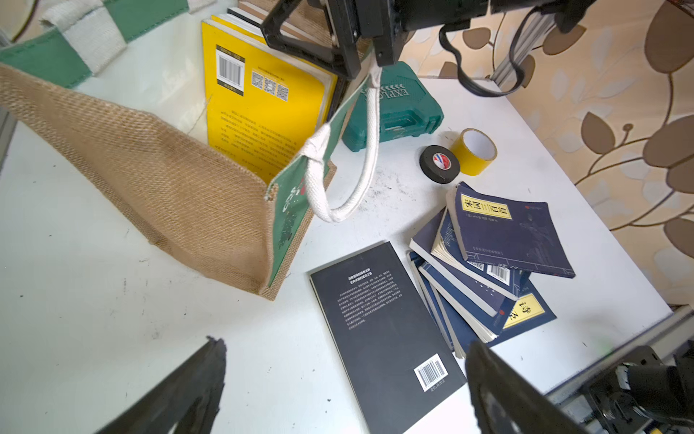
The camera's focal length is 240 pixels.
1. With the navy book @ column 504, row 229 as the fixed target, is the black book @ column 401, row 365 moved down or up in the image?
up
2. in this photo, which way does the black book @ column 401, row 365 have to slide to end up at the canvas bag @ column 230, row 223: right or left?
left
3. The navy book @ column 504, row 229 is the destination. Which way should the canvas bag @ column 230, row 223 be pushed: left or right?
right
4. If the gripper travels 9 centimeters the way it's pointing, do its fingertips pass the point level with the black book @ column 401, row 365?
no
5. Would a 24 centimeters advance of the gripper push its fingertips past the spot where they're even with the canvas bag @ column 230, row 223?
yes
